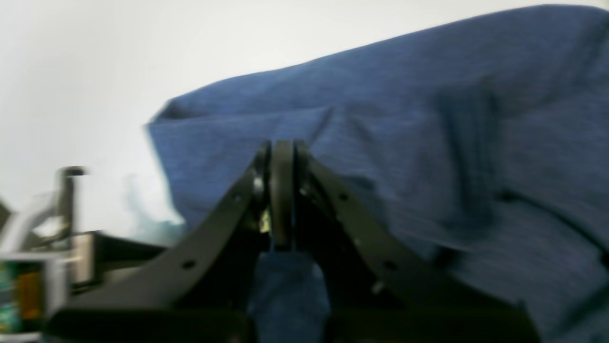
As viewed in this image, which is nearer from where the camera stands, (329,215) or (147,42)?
(329,215)

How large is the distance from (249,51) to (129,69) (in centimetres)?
10.2

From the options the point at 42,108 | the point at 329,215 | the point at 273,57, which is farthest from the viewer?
the point at 42,108

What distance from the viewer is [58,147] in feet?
0.745

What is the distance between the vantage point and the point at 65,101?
22.2cm

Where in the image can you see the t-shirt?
(428,119)

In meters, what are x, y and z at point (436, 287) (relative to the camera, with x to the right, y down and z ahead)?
(0.026, 0.023, 0.052)

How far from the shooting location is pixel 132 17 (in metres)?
0.195

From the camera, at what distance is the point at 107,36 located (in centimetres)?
20.3

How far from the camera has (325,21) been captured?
0.512 feet

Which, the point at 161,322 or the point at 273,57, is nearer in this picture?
the point at 161,322

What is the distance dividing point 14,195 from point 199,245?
314 millimetres

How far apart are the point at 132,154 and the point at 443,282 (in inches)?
8.94

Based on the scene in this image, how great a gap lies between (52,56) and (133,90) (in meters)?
0.099

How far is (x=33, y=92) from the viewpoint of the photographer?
233mm

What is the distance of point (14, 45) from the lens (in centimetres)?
23.7

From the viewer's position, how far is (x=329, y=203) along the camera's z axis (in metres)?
0.085

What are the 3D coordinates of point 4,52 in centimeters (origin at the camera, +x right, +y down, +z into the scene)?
(-28.7, -11.4, 24.2)
